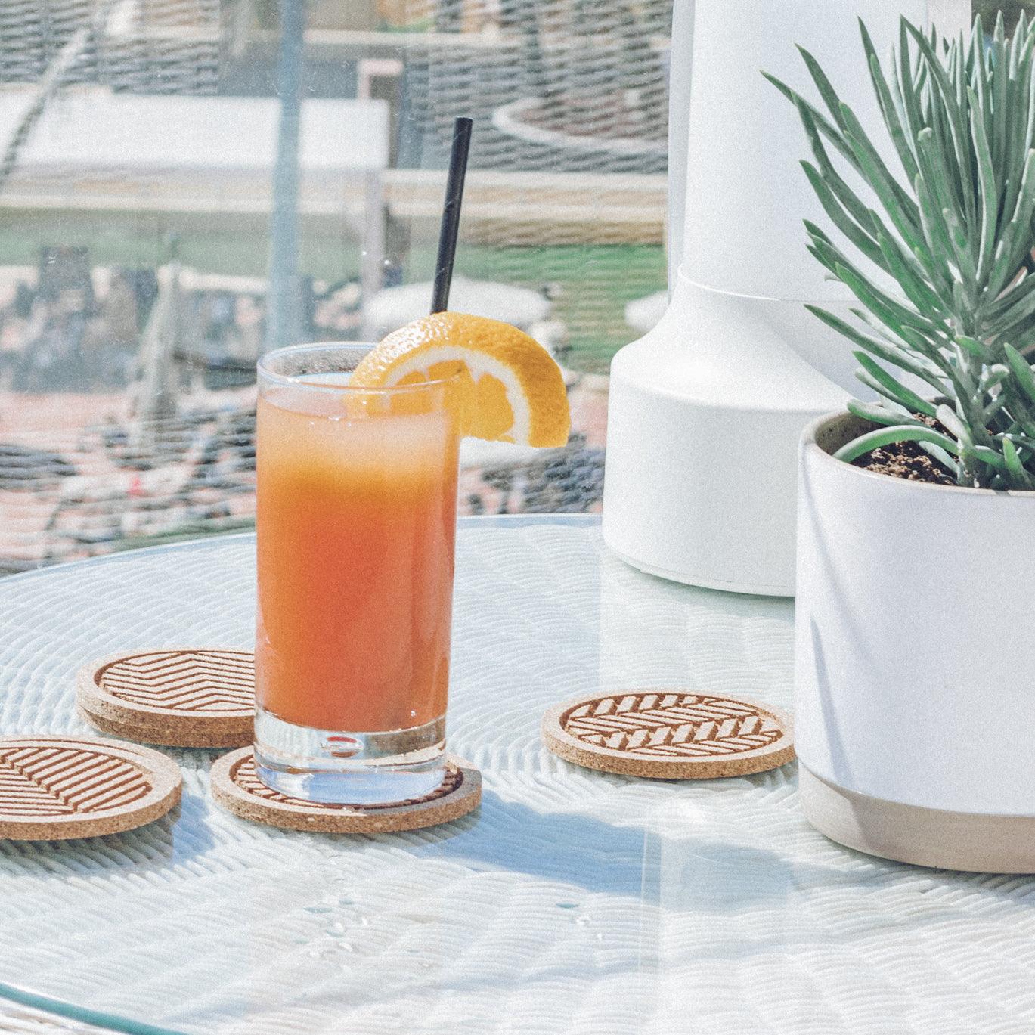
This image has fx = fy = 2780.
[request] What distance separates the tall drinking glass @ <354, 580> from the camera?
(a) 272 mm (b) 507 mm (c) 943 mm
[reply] (c) 943 mm
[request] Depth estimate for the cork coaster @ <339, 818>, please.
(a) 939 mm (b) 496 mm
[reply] (a) 939 mm
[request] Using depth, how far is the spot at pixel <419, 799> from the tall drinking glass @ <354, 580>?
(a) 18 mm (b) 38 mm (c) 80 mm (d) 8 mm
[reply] (c) 80 mm
